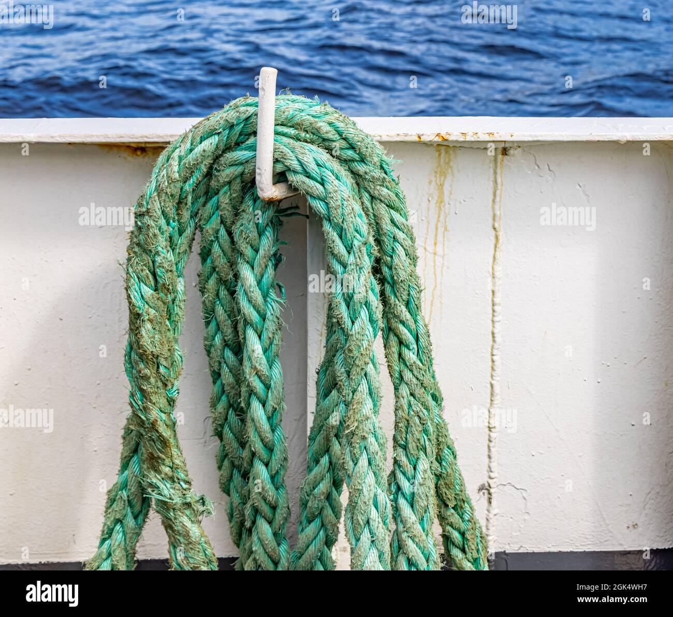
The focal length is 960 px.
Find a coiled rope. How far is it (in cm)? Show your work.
Position in the image: (254, 361)
Edges: (241, 99), (322, 567)
Apparent size = √((322 − 241)² + (567 − 99)²) = 475 px
Real size ≈ 62.8 cm
Depth = focal length × real size / apparent size = 960 × 62.8 / 475 = 126.9 cm
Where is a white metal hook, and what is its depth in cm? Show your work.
Position in the image: (267, 139)
Edges: (264, 67), (271, 200)
Apparent size = √((271 − 264)² + (200 − 67)²) = 133 px
Real size ≈ 16.8 cm
Depth = focal length × real size / apparent size = 960 × 16.8 / 133 = 121.3 cm
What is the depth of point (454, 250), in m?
1.407
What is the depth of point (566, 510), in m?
1.469
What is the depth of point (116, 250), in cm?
138.5
